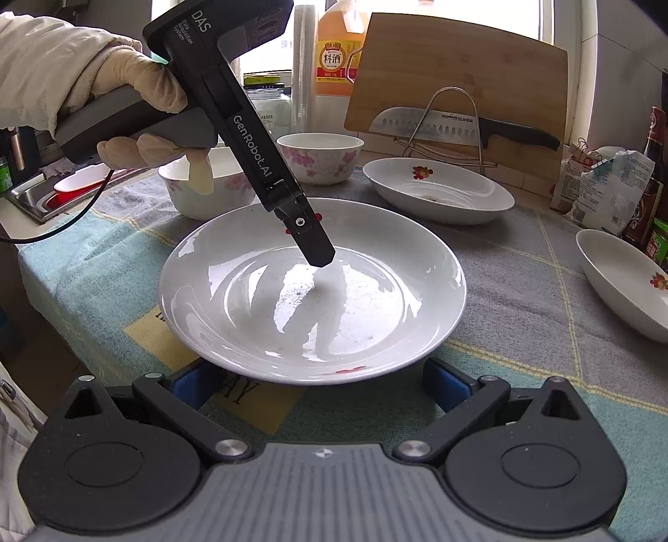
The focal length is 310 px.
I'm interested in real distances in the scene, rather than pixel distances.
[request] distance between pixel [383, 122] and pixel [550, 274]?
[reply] 33.7 cm
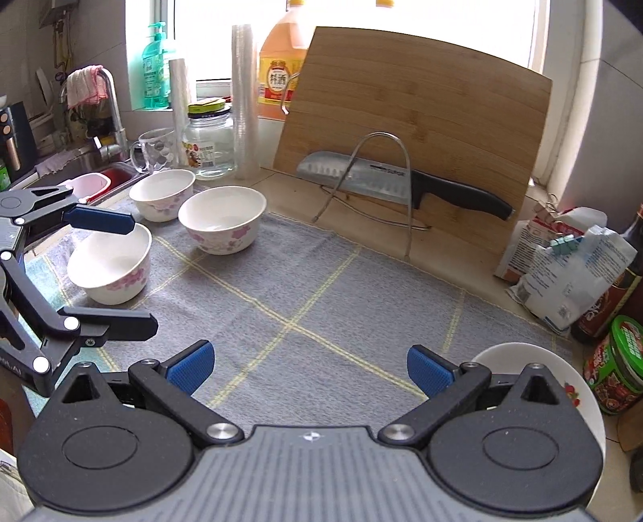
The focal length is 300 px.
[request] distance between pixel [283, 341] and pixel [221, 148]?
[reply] 40.8 cm
